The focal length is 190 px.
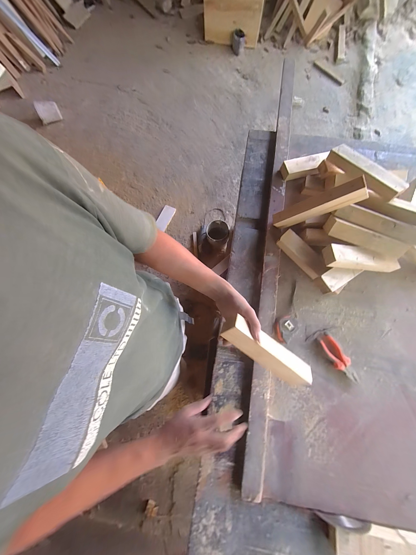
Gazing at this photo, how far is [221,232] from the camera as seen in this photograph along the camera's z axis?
1.47 m

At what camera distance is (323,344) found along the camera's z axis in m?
0.59

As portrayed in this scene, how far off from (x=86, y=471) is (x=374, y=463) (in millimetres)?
743

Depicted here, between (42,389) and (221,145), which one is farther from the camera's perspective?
(221,145)

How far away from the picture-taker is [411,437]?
541mm

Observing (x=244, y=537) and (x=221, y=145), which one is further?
(x=221, y=145)

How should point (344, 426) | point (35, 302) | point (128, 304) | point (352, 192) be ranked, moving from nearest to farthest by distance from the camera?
1. point (35, 302)
2. point (128, 304)
3. point (352, 192)
4. point (344, 426)

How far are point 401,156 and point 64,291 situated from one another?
120.1cm

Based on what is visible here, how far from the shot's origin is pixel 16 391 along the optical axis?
144 mm

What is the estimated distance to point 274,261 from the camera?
648 mm

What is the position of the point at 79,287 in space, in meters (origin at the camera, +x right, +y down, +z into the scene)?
(-0.126, 0.010, 0.183)

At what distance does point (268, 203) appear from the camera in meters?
0.71

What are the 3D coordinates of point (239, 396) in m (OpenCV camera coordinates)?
(0.095, 0.361, 0.569)

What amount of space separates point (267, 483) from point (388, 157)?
122.8 centimetres

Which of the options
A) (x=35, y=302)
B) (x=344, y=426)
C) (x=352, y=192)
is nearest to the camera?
(x=35, y=302)

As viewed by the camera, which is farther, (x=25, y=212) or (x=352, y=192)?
(x=352, y=192)

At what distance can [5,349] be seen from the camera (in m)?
0.14

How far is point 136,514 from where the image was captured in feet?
4.10

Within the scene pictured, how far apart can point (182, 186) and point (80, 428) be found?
1958mm

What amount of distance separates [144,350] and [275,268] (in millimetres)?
494

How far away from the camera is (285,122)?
79.6 centimetres

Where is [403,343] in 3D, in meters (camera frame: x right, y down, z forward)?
(0.626, 0.212, 0.598)

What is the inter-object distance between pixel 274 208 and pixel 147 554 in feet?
6.97
